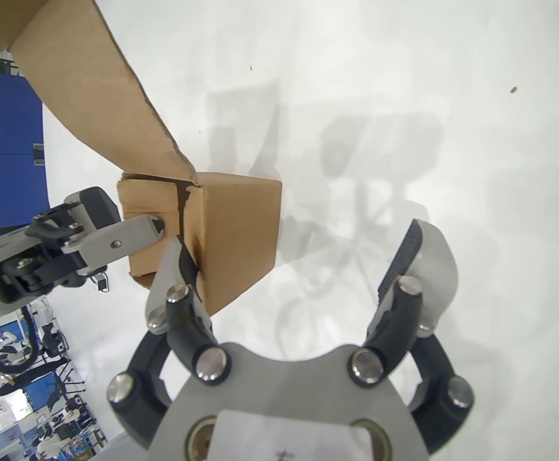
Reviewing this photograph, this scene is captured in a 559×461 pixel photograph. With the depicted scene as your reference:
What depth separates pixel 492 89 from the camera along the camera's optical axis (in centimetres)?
9.4

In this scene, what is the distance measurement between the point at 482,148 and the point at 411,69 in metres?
0.06

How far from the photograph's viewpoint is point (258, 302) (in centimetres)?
20.8

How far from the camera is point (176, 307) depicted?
0.260 ft

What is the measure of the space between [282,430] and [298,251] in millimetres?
130

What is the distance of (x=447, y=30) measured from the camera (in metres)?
0.10

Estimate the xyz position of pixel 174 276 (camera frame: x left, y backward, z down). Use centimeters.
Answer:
(4.4, -9.3, 2.0)

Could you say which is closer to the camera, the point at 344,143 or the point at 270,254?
the point at 344,143

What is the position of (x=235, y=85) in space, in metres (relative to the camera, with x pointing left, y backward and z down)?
(0.035, -0.170, -0.123)

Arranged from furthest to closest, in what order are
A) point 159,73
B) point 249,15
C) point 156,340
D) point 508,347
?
point 159,73
point 249,15
point 508,347
point 156,340

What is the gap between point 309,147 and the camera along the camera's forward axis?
149 millimetres

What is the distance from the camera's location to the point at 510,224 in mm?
103

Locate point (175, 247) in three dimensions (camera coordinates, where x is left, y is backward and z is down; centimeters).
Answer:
(5.0, -10.6, 0.8)

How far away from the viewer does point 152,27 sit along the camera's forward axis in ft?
0.67

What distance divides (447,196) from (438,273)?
66 mm

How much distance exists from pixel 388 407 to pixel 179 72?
0.28m

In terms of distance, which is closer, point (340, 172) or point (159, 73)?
point (340, 172)

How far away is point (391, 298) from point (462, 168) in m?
0.09

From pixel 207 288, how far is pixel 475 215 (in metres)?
0.15

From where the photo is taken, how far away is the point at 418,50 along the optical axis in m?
0.10

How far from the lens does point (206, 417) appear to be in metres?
0.05

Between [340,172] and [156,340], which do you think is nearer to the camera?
[156,340]

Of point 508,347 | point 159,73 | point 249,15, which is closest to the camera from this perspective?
point 508,347
